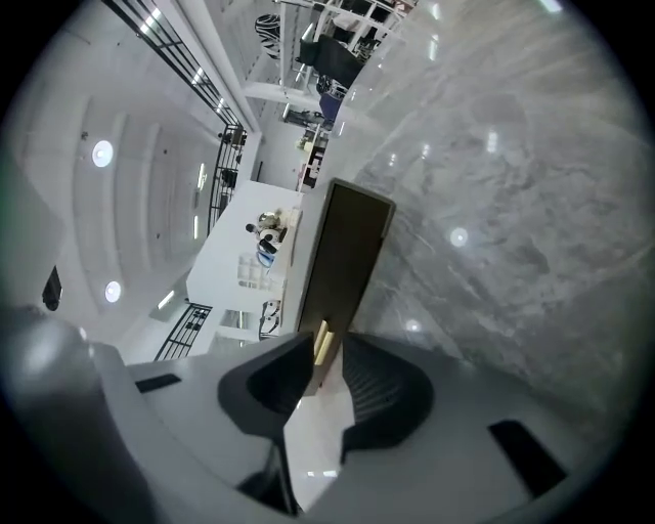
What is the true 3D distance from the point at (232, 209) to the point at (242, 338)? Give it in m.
~3.396 meters

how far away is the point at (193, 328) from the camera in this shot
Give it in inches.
~139.9 inches

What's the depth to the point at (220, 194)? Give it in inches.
~172.3 inches

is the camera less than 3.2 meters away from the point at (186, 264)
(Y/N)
N

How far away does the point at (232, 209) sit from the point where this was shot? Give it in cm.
~331.1 centimeters

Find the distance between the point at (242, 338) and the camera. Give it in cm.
~364.1 centimeters

